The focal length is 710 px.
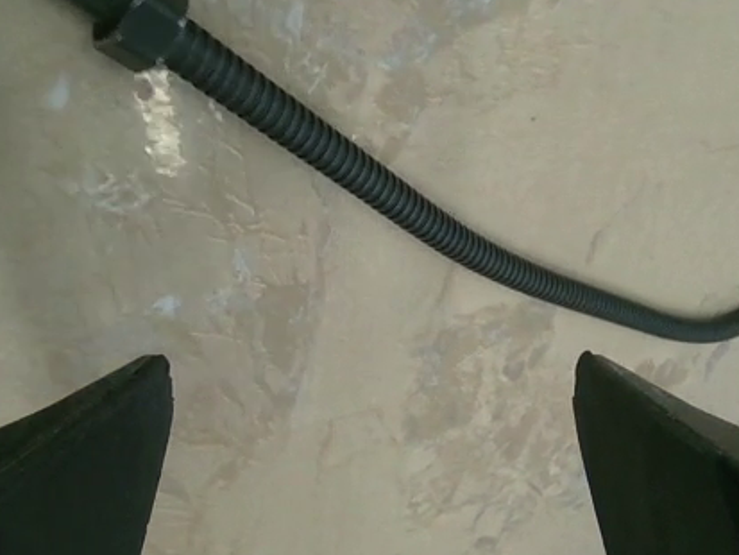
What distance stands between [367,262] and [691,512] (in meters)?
0.179

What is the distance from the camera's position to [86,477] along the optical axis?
0.104 meters

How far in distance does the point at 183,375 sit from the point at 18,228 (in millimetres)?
79

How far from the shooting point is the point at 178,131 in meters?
0.201

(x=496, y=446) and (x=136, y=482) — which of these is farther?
(x=496, y=446)

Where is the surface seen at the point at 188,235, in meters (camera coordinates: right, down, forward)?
(-0.056, -0.013, 0.221)

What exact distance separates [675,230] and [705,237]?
0.094 feet

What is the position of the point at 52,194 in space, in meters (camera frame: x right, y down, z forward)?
(-0.087, -0.023, 0.194)

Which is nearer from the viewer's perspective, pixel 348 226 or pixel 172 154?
pixel 172 154

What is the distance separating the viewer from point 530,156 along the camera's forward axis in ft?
0.890

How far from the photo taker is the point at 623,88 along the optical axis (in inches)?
10.82

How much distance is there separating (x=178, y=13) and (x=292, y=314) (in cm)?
12.0

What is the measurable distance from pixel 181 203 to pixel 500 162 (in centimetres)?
11.9

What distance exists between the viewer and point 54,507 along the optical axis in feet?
0.309

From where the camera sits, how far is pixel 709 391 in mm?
464

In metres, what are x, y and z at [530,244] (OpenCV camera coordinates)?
(0.068, -0.014, 0.299)

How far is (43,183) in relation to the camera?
191 millimetres

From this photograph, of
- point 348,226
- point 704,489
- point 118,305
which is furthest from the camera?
point 348,226

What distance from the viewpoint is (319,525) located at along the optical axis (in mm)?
336

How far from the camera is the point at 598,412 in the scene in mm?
130

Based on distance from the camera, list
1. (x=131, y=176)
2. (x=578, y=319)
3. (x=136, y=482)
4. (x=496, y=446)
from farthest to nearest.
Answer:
1. (x=496, y=446)
2. (x=578, y=319)
3. (x=131, y=176)
4. (x=136, y=482)

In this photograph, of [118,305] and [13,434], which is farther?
[118,305]

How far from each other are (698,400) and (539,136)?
284 mm
